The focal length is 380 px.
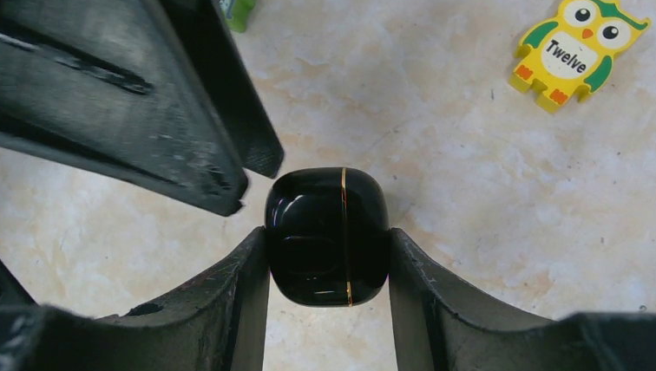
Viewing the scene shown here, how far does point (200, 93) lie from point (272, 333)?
8.75 inches

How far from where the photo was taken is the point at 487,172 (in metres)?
0.243

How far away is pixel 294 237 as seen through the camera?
0.417 feet

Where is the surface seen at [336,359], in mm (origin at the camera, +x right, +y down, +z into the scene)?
(6, 121, 260)

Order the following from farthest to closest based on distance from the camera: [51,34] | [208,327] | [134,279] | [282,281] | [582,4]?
[134,279] → [582,4] → [282,281] → [51,34] → [208,327]

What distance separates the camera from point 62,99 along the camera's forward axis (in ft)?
0.308

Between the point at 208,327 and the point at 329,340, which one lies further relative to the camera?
the point at 329,340

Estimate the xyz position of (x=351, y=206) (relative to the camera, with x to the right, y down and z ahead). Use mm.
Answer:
(8, 7, 124)

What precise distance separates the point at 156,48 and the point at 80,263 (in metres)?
0.312

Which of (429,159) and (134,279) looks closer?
(429,159)

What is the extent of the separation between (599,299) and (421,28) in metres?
0.211

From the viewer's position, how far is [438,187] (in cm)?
25.1

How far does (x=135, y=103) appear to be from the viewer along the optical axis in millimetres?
93

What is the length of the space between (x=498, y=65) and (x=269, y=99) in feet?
0.546

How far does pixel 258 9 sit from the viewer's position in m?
0.302

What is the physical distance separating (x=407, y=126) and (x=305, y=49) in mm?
99

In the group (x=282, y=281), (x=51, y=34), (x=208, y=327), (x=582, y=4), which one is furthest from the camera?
(x=582, y=4)

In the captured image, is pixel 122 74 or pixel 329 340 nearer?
pixel 122 74

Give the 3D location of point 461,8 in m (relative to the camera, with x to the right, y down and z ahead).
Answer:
(0.093, -0.124, 0.257)

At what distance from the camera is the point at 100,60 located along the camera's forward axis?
9.0 cm

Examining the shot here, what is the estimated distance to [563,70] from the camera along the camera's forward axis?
0.715ft

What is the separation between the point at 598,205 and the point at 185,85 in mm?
243

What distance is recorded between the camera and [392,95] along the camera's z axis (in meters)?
0.265
